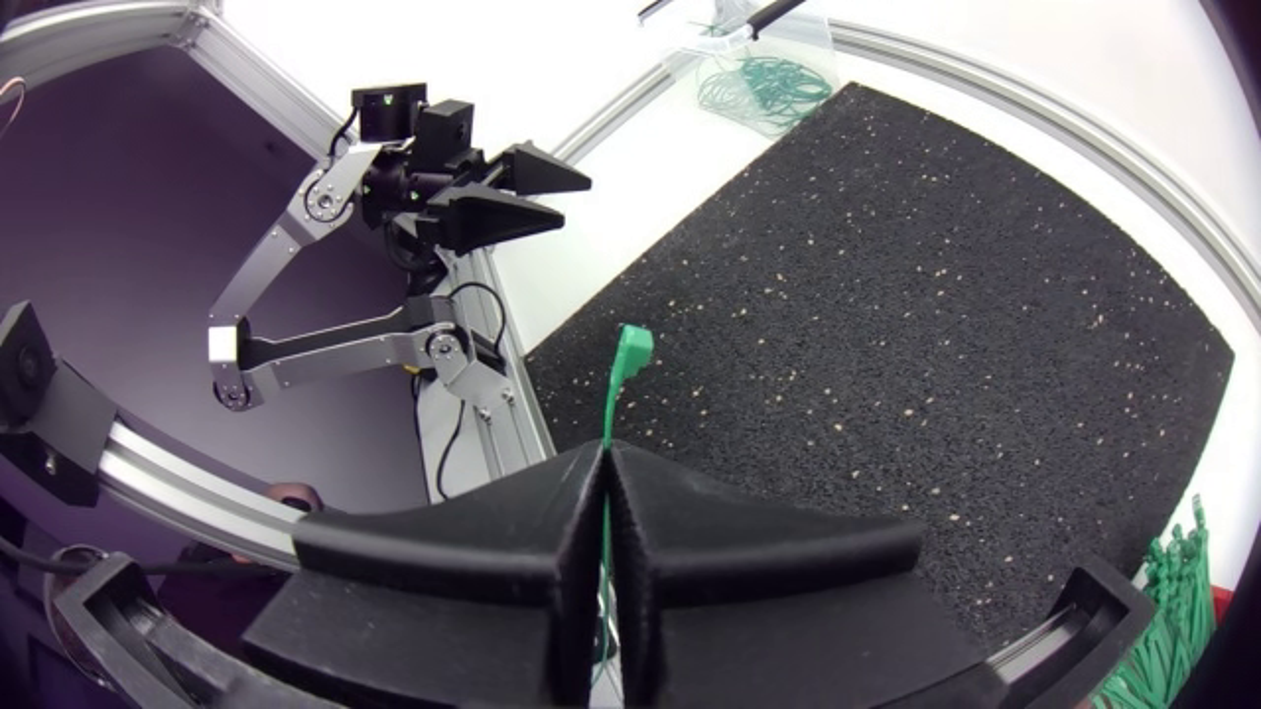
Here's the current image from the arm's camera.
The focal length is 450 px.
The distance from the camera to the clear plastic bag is 0.498 m.
